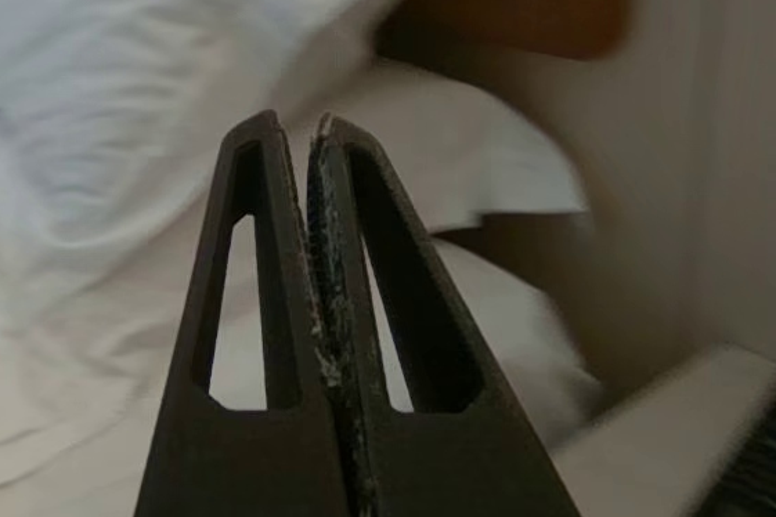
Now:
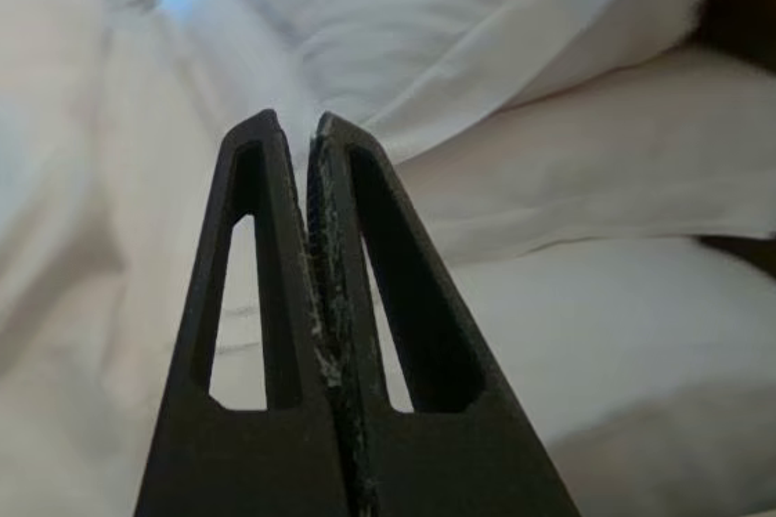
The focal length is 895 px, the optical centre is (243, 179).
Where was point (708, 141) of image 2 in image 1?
[405, 152]
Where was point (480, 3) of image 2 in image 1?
[177, 78]
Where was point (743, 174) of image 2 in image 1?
[439, 174]
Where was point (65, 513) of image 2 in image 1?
out of view
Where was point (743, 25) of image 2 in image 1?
[411, 35]
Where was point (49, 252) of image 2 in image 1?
out of view
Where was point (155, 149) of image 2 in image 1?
out of view
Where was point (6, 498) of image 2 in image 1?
out of view
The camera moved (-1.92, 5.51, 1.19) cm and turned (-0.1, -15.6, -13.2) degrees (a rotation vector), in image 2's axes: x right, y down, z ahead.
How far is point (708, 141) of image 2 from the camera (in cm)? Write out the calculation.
Same point in image 1: (405, 152)
Lens distortion: small
Without the rotation = (405, 152) rotated by (0.1, 15.6, 13.2) degrees = (677, 219)
Shift in y = 219 - 141 = 78 px
Pixels from centre = 219 - 179 = 40 px
Depth = (focal length * move down - pixels from centre * move ahead) / shift = (895 * 5.51 - 40 * 1.19) / 78 = (4931.45 - 47.6) / 78 = 4883.85 / 78 = 62.6 cm
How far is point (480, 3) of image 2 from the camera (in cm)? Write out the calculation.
Same point in image 1: (177, 78)
Lens distortion: small
Without the rotation = (177, 78) rotated by (0.1, 15.6, 13.2) degrees = (447, 90)
Shift in y = 90 - 3 = 87 px
Pixels from centre = 90 - 179 = -89 px
Depth = (focal length * move down - pixels from centre * move ahead) / shift = (895 * 5.51 - (-89) * 1.19) / 87 = (4931.45 - (-105.91)) / 87 = 5037.36 / 87 = 57.9 cm
